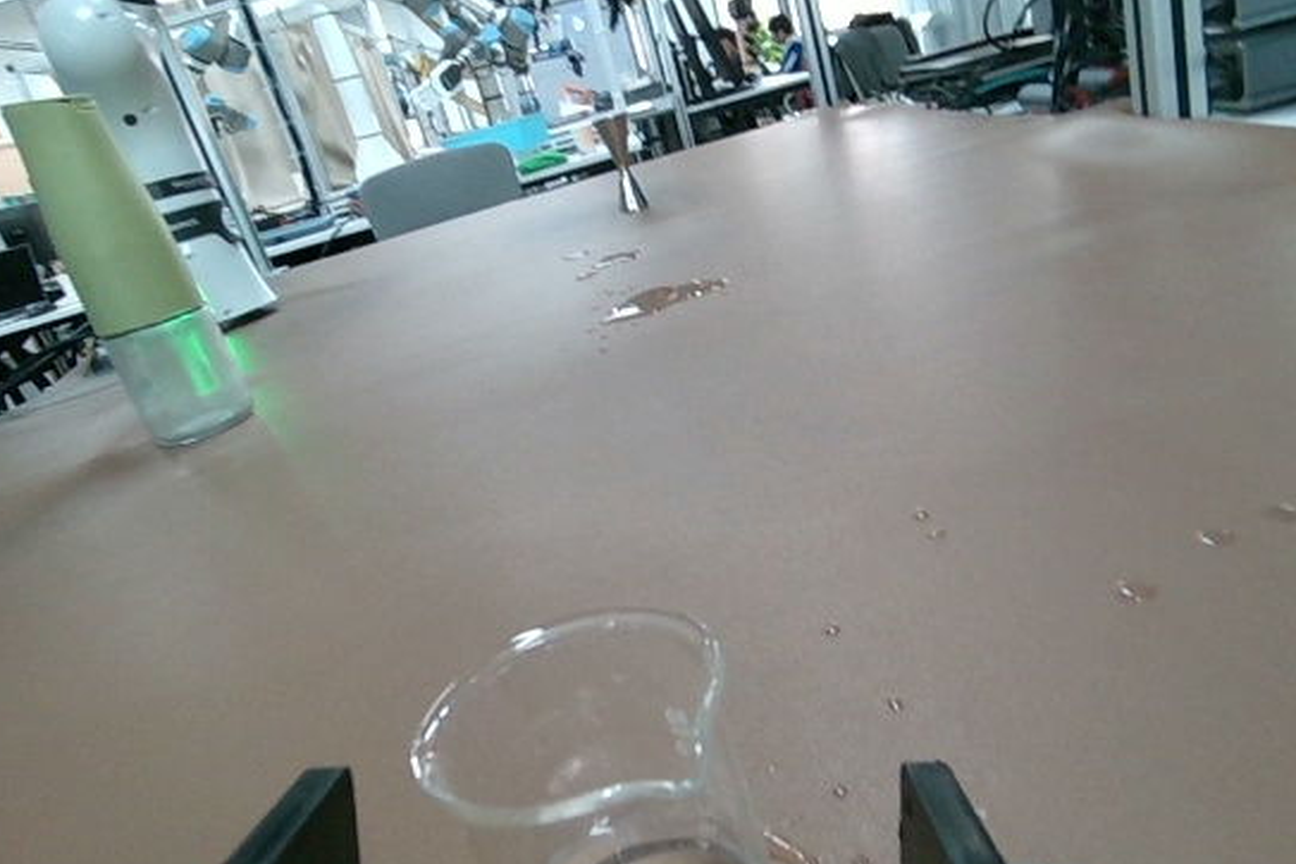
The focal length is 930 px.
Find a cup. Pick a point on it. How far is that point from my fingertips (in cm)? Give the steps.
Where the fingertips would meet: at (632, 774), depth ≈ 16.4 cm
Cup: at (578, 757), depth ≈ 22.2 cm
Forward = object depth − fingertip depth = 22.2 − 16.4 = 5.8 cm
Right of the fingertips ≈ -1.7 cm
Down from the fingertips ≈ 1.7 cm
Total distance = √(forward² + right² + down²) = √(5.8² + (-1.7)² + 1.7²) = 6.3 cm
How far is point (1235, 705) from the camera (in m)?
0.182
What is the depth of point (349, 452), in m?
0.517
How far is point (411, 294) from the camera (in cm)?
101.1
